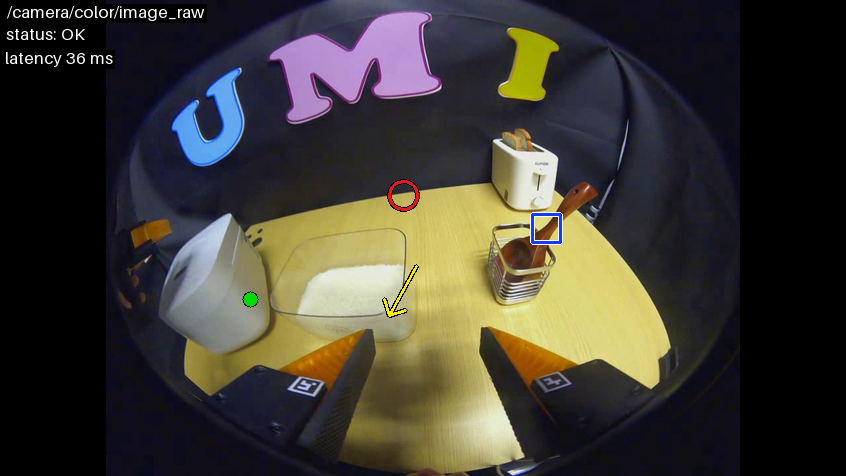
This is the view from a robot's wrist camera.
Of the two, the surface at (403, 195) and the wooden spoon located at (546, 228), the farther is the surface at (403, 195).
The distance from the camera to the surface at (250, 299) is 10.7 inches.
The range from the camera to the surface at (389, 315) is 8.4 inches.
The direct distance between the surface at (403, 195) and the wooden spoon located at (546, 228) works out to 19.0 inches.
